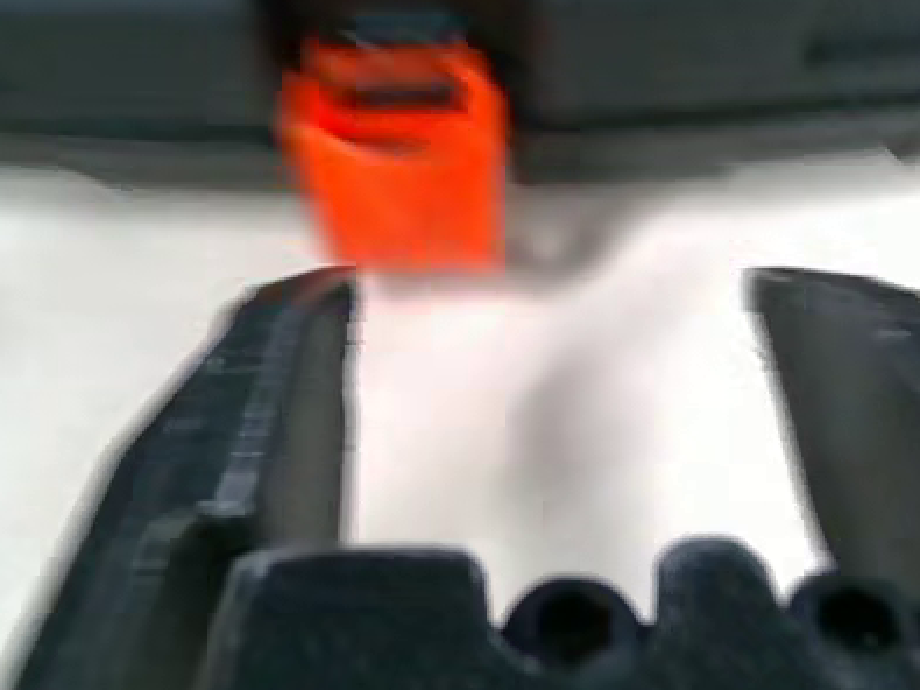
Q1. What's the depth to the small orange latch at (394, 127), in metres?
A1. 0.114 metres

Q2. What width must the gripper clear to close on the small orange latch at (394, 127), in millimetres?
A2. 28 millimetres

